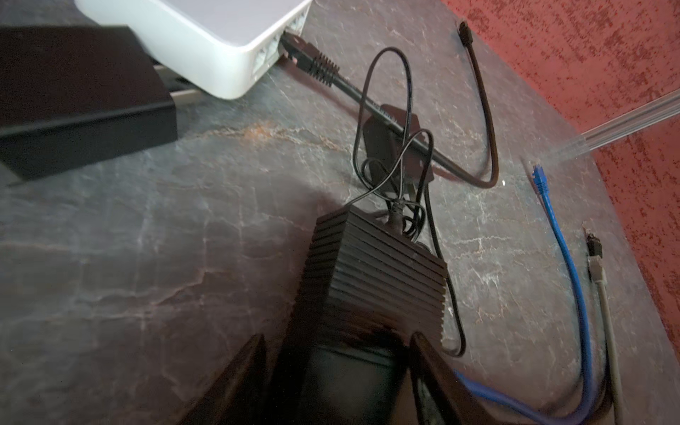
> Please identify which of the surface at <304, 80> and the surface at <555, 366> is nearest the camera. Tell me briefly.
The surface at <304, 80> is closer to the camera.
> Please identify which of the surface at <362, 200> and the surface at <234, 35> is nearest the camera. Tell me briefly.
The surface at <234, 35> is closer to the camera.
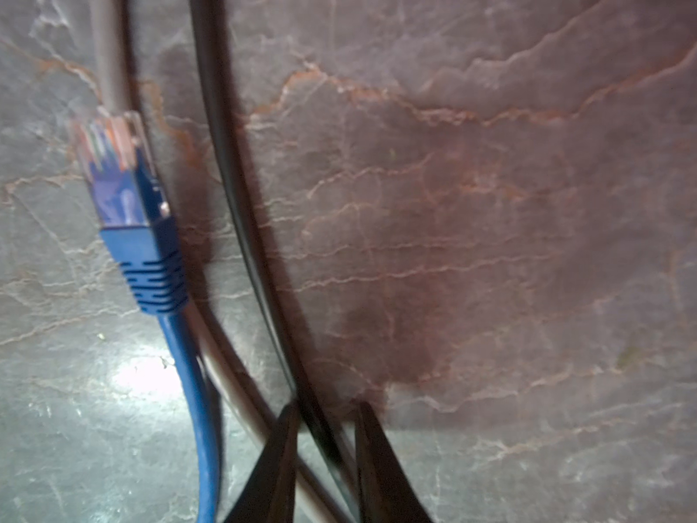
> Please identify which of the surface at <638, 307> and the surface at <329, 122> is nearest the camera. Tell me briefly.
The surface at <329, 122> is closer to the camera.
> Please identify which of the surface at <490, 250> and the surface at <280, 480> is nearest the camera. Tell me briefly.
The surface at <280, 480> is closer to the camera.
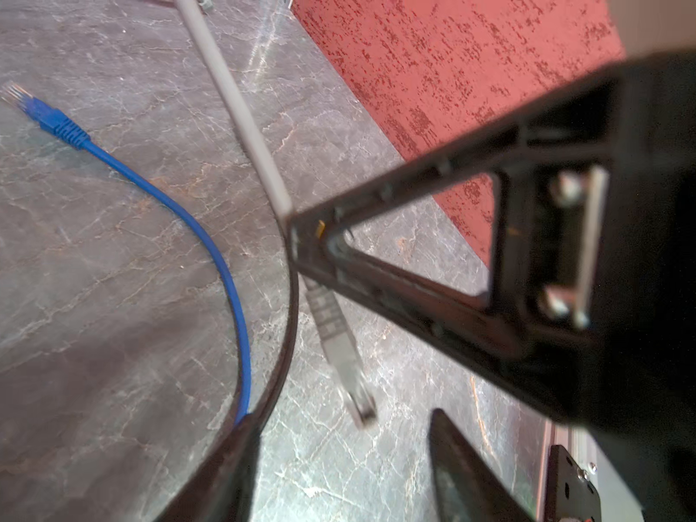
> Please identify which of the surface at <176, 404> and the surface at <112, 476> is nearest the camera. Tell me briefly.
The surface at <112, 476> is closer to the camera.
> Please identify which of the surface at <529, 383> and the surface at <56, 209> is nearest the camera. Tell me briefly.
The surface at <529, 383> is closer to the camera.
